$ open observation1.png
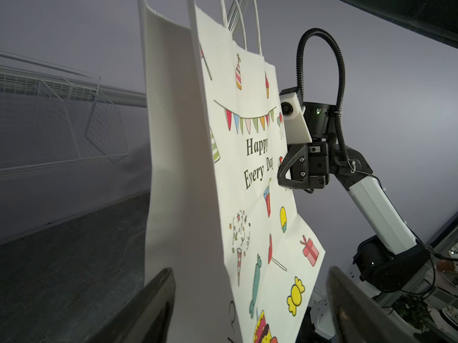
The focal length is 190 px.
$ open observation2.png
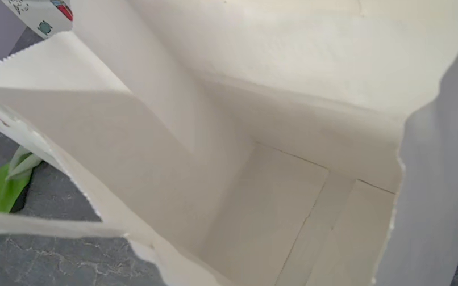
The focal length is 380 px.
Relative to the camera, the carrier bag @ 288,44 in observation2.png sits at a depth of twenty-one centimetres.
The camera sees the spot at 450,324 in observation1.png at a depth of eighty-nine centimetres.
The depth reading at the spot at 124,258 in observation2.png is forty-three centimetres.
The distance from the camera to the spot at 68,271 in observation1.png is fifty-two centimetres.
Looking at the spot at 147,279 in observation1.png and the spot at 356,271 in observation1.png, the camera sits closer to the spot at 147,279 in observation1.png.
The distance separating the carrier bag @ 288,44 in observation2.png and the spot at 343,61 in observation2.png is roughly three centimetres.
